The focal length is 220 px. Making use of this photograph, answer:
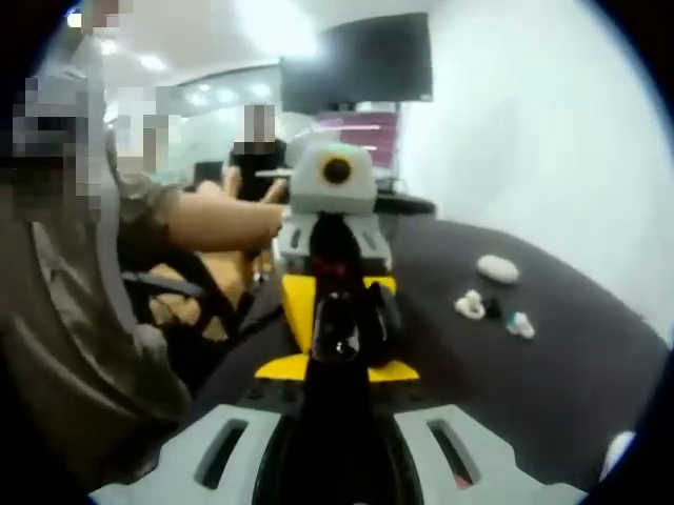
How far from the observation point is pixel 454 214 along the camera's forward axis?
1.05 m

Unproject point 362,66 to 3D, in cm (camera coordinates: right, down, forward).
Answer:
(8.4, -62.6, 54.3)

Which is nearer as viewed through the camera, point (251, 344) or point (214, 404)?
point (214, 404)

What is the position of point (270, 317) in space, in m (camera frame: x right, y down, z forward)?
(-0.052, 0.049, 0.161)

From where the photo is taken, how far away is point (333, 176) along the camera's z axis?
0.585 ft

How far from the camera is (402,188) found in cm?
189.5

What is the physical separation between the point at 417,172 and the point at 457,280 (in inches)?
59.69

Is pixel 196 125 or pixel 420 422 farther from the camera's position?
pixel 196 125

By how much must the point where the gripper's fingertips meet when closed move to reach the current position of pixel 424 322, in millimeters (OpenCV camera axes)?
(59, 0, 37)

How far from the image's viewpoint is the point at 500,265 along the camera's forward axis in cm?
23.8

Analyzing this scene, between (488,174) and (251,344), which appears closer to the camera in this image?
(251,344)

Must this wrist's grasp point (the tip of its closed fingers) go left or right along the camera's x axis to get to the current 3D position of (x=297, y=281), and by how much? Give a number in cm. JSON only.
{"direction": "left", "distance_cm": 3.5}

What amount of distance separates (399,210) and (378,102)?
0.77m

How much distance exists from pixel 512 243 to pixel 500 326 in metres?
0.49

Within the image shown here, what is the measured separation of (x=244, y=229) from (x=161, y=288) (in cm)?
31.0

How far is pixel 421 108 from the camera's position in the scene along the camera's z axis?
1.30 metres

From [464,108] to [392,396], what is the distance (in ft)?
4.09

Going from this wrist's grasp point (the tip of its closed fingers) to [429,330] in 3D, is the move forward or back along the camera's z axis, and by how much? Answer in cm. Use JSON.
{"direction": "forward", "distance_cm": 2.6}

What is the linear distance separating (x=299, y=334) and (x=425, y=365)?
81 millimetres

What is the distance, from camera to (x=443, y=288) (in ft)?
0.72

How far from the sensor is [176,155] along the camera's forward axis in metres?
2.31

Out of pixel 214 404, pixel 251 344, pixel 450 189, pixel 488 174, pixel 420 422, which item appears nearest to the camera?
pixel 420 422

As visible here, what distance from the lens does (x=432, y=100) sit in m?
0.48

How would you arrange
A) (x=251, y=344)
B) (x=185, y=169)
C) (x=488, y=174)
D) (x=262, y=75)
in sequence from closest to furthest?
(x=251, y=344)
(x=488, y=174)
(x=262, y=75)
(x=185, y=169)

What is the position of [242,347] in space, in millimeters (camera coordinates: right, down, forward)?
(-61, 61, 125)

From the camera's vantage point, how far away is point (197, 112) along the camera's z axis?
2183mm

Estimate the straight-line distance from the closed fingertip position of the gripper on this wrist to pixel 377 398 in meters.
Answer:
0.06
